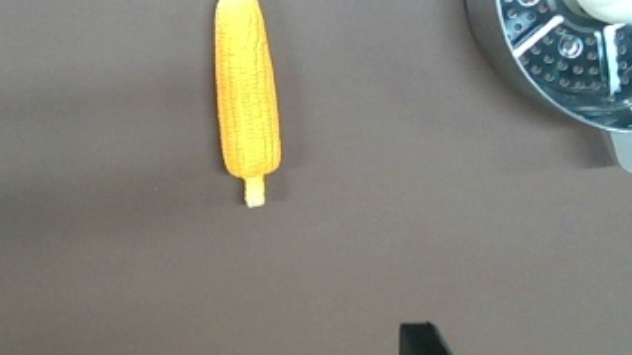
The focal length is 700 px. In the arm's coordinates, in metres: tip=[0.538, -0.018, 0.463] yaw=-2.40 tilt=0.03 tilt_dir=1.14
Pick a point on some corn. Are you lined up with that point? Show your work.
Corn: pixel (247, 95)
Spot straight below the gripper: (239, 88)
Offset right in the picture ≈ 0.006 m
Offset up in the picture ≈ -0.005 m
Picture right, in the arm's axes = (cos(yaw), sin(yaw)) = (cos(-2.40), sin(-2.40)) = (-0.737, -0.675)
Picture up, in the arm's axes = (-sin(yaw), cos(yaw)) = (0.675, -0.737)
Move = offset right · picture right + offset up · picture up = 0.006 · (-0.737, -0.675) + (-0.005) · (0.675, -0.737) = (-0.008, 0.000) m
New position = tip + move = (0.538, -0.018) + (-0.008, 0.000) = (0.530, -0.018) m
Distance to move = √((-0.008)² + 0.000²) = 0.008 m
Lined up (within 0.02 m)? 0.008 < 0.02, so yes
